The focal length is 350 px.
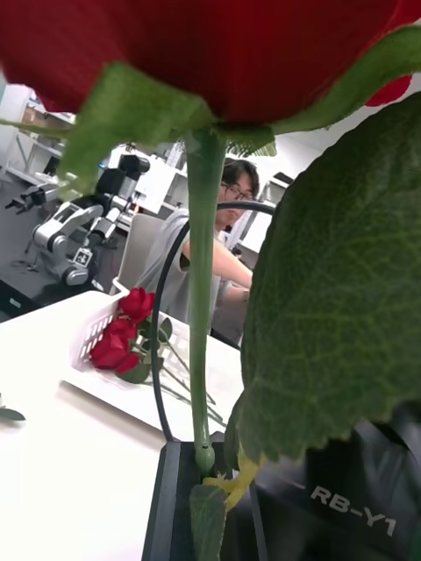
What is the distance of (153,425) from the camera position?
0.57 m

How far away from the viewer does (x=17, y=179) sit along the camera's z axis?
5.61 meters

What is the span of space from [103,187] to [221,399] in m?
1.81

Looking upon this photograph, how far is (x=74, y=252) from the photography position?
2.26m

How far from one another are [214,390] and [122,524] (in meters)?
0.41

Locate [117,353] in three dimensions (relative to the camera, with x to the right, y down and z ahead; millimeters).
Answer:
(-178, 142, 669)

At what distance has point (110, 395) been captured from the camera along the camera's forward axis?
22.59 inches

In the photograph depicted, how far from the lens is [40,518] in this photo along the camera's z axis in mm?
375

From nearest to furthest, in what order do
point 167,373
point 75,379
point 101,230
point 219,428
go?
point 75,379
point 219,428
point 167,373
point 101,230

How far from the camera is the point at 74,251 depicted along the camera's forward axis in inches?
88.21

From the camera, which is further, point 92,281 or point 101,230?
point 92,281

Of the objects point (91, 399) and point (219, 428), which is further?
point (219, 428)

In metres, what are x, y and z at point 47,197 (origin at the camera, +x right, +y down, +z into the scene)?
(-1.005, -0.521, 2.140)

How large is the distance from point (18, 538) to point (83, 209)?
205.7 cm

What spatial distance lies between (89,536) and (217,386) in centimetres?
46.0

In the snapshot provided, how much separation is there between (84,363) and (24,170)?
19.955 ft

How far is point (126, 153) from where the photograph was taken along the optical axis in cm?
213.4

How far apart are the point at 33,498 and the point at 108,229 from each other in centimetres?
185.0

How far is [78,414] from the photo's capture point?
548mm

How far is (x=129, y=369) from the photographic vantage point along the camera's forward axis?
26.61 inches

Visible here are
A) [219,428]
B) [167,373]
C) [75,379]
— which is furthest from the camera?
[167,373]

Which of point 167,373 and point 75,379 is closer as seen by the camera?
point 75,379

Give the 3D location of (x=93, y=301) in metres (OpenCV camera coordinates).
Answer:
(-0.330, 0.061, 0.986)
